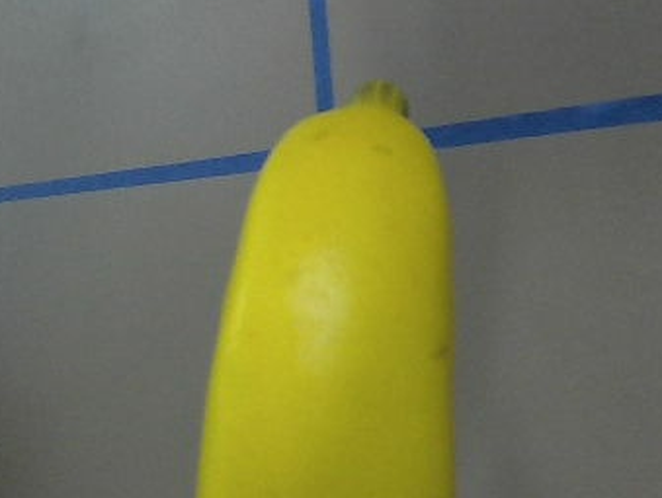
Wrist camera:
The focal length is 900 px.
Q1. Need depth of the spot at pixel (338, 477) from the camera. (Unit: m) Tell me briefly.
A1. 0.12 m from the camera.

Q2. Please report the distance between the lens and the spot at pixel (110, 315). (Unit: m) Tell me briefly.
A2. The camera is 0.51 m from the spot at pixel (110, 315).

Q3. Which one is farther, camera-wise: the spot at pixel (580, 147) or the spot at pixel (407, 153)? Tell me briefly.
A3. I'd go with the spot at pixel (580, 147).

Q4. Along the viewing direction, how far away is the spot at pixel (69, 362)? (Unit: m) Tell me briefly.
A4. 0.53 m or so.

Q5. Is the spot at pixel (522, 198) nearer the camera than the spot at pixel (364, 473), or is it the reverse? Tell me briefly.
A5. The spot at pixel (364, 473) is closer.

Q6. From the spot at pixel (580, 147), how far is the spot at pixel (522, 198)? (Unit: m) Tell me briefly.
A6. Somewhere around 0.03 m.

